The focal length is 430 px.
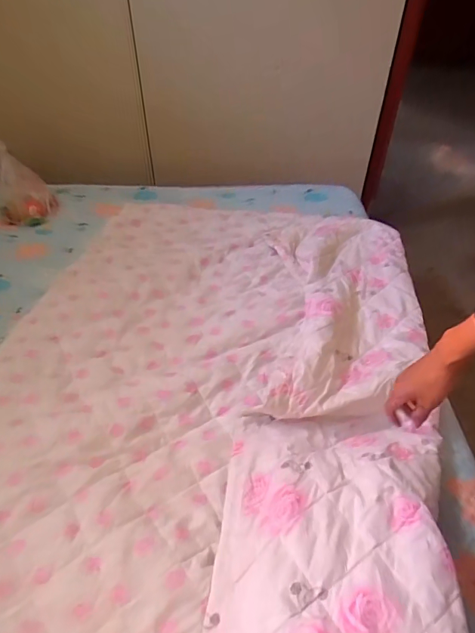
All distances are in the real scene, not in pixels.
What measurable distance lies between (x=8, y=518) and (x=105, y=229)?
870mm

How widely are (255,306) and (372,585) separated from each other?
2.158 feet

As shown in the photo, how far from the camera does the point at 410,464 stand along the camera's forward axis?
2.351 ft

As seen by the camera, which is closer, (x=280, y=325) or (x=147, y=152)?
(x=280, y=325)

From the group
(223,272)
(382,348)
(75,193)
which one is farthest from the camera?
(75,193)

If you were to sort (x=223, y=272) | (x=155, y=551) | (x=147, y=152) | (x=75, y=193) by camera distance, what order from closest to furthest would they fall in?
1. (x=155, y=551)
2. (x=223, y=272)
3. (x=75, y=193)
4. (x=147, y=152)

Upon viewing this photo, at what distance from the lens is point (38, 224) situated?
1.32m

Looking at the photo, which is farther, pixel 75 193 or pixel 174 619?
pixel 75 193

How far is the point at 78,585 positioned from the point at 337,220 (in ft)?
3.79

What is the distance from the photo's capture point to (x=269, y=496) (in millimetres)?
677

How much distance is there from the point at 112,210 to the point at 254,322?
0.67 meters

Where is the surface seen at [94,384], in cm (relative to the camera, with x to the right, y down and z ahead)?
(-30.0, 14.4, 88.7)

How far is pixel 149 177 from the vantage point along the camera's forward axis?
2531 millimetres

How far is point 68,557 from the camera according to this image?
2.110ft

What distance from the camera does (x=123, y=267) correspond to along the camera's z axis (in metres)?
1.16

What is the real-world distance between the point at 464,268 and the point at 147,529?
206.4 centimetres

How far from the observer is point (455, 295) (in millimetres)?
2103

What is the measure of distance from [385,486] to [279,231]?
859mm

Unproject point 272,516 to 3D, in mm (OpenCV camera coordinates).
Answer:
(53, 308, 652)

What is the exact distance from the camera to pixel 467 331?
52.5 centimetres

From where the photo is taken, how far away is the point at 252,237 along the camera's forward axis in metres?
1.30

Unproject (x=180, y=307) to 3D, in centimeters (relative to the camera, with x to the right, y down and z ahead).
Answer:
(-14.3, -2.2, 107.2)

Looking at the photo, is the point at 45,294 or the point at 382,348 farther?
the point at 45,294
